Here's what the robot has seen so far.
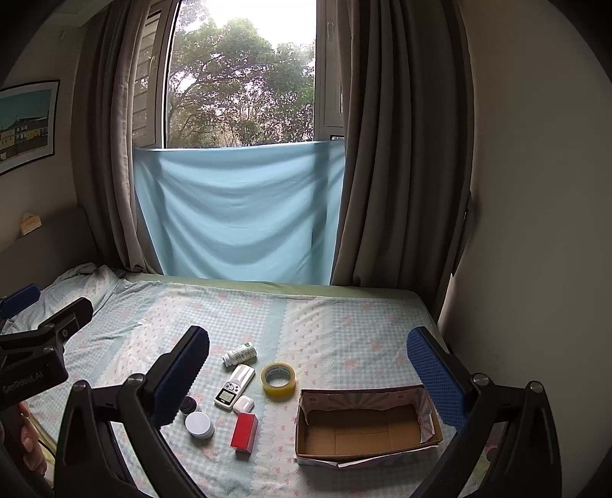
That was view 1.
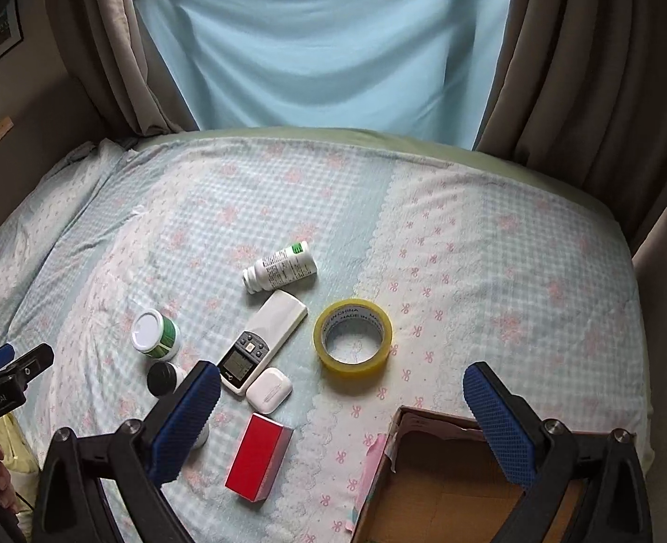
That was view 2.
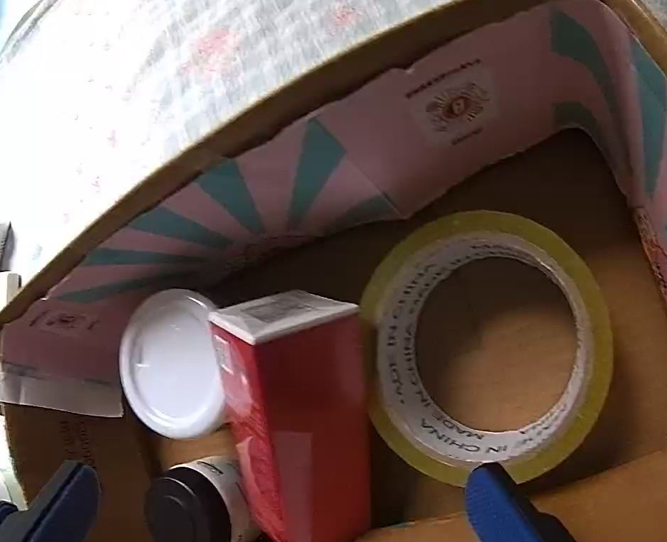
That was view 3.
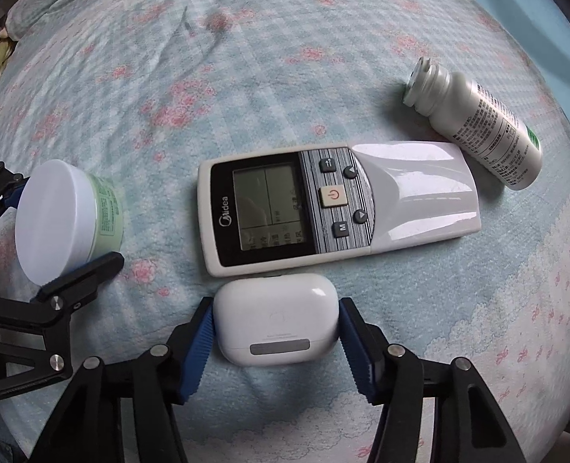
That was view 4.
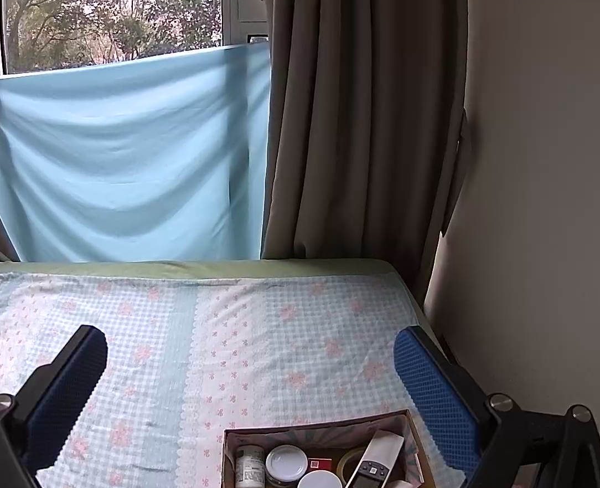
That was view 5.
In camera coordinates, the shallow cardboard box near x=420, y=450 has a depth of 0.458 metres.
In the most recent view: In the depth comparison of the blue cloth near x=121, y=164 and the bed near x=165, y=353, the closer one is the bed.
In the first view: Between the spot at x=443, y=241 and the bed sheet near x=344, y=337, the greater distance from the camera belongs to the spot at x=443, y=241.
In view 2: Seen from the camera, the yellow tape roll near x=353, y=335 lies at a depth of 0.379 metres.
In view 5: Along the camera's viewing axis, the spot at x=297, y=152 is 0.893 metres out.
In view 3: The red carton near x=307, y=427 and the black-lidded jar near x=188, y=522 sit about 0.090 metres from each other.
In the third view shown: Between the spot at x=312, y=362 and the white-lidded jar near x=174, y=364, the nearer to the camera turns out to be the spot at x=312, y=362.
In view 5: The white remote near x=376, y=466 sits 0.457 metres from the camera.
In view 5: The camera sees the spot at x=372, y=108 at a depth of 0.872 metres.
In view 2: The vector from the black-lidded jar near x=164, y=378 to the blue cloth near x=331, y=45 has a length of 0.905 metres.
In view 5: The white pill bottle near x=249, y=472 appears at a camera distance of 0.465 metres.
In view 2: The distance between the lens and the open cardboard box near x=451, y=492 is 0.243 metres.
